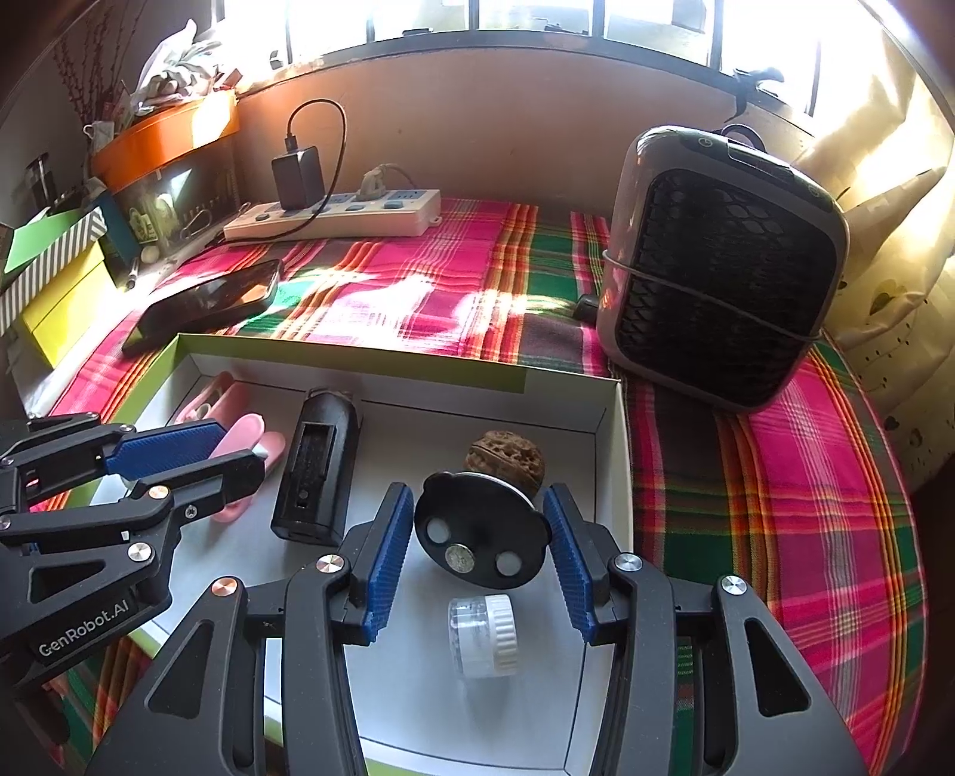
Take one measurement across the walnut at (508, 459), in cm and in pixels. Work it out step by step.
True span ≈ 2.8 cm
Opposite edges: (472, 443), (544, 475)
Apparent span = √((544 − 472)² + (475 − 443)²) = 79 px
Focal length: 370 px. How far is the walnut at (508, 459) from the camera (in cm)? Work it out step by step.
Distance = focal length × true span / apparent span = 370 × 2.8 / 79 = 13.1 cm
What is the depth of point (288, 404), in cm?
17.2
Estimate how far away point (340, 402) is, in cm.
14.7
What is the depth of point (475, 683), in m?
0.095
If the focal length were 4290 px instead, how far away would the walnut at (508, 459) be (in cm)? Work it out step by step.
Distance = focal length × true span / apparent span = 4290 × 2.8 / 79 = 152.1 cm
